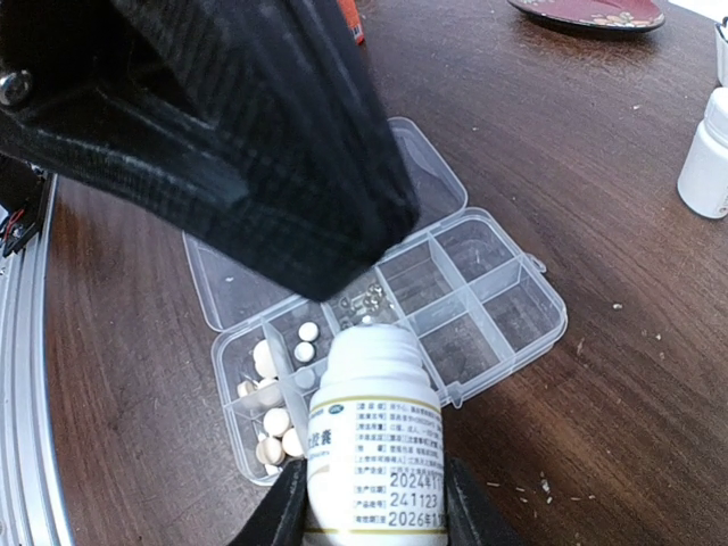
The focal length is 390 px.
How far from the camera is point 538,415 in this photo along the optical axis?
4.71 inches

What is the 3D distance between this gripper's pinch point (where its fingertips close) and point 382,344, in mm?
36

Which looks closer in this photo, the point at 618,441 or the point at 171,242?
the point at 618,441

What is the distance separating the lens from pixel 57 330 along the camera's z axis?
211 mm

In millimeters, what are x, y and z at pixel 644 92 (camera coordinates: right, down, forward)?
(189, -122, 199)

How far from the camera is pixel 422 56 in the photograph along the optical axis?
0.279 metres

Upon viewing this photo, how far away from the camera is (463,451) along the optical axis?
0.120 metres

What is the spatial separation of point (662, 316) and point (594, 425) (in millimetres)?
55

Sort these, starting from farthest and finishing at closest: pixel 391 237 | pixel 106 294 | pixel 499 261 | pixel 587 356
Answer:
1. pixel 106 294
2. pixel 499 261
3. pixel 587 356
4. pixel 391 237

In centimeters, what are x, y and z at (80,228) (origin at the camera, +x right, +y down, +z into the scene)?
(-26.0, -3.8, 27.8)

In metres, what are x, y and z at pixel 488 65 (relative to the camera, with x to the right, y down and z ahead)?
(0.089, -0.153, 0.251)

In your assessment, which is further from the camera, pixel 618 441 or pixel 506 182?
pixel 506 182

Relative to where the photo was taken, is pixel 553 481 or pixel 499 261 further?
pixel 499 261

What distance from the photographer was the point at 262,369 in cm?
15.2

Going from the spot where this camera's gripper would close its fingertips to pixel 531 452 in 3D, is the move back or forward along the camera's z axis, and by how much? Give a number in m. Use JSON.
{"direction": "forward", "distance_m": 0.021}

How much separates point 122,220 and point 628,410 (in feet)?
1.097

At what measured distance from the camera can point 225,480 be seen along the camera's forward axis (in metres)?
0.132

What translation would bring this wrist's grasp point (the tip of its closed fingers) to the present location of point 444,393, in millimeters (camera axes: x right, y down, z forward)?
(24, -12, 35)

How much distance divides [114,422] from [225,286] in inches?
3.80

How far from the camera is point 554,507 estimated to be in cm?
10.0

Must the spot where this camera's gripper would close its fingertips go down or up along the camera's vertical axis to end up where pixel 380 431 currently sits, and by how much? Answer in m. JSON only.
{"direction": "up", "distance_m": 0.021}

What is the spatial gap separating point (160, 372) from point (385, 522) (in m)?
0.151

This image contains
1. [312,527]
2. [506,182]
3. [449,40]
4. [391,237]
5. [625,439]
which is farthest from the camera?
[449,40]

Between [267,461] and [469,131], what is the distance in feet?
0.651

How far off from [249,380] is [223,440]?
29mm

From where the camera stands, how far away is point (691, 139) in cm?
16.8

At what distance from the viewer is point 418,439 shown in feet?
0.250
